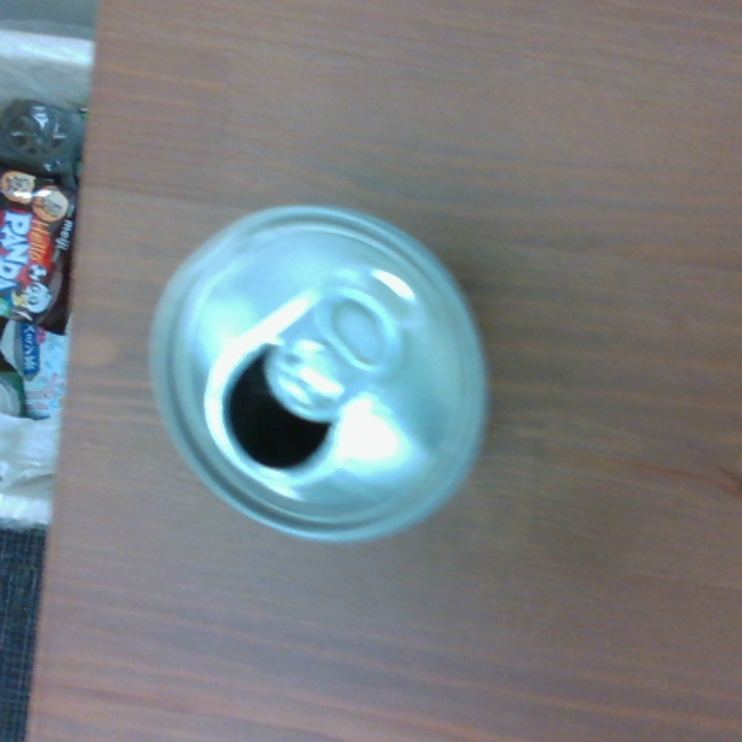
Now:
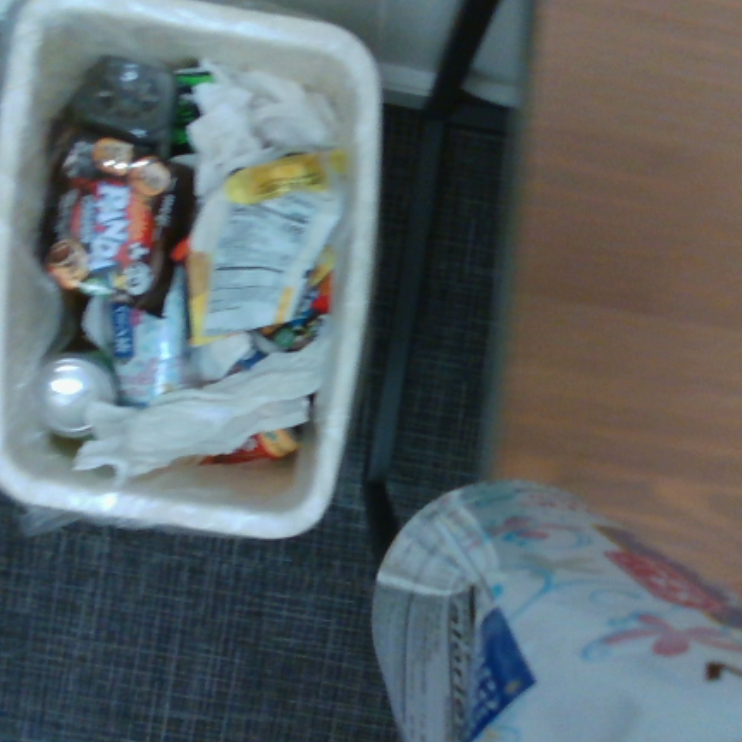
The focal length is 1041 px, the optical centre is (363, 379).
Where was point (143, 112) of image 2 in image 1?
[52, 148]
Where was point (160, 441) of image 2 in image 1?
[55, 448]
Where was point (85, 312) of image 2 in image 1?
[2, 335]
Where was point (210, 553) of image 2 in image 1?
hidden
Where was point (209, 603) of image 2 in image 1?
hidden
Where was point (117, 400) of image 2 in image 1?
[21, 413]
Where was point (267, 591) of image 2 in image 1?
hidden
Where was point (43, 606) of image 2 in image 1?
[17, 643]
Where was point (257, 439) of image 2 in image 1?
hidden
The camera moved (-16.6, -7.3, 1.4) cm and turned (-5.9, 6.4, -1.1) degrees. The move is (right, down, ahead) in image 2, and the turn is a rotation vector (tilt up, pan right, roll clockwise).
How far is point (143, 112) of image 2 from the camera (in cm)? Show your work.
In image 1: (52, 148)
Lens distortion: small
Without the rotation = (52, 148) rotated by (5.9, -6.4, 1.1) degrees = (-85, 12)
Disparity in x = -85 - 143 = -228 px
Pixels from centre = -85 - 363 = -448 px
Depth = (focal length * move right - pixels from centre * move ahead) / disparity = (1041 * (-16.6) - (-448) * 1.4) / (-228) = (-17280.6 - (-627.2)) / (-228) = -16653.4 / (-228) = 73.0 cm
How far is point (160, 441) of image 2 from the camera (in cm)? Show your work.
In image 1: (55, 448)
Lens distortion: small
Without the rotation = (55, 448) rotated by (5.9, -6.4, 1.1) degrees = (-76, 334)
Disparity in x = -76 - 160 = -236 px
Pixels from centre = -76 - 363 = -439 px
Depth = (focal length * move right - pixels from centre * move ahead) / disparity = (1041 * (-16.6) - (-439) * 1.4) / (-236) = (-17280.6 - (-614.6)) / (-236) = -16666 / (-236) = 70.6 cm
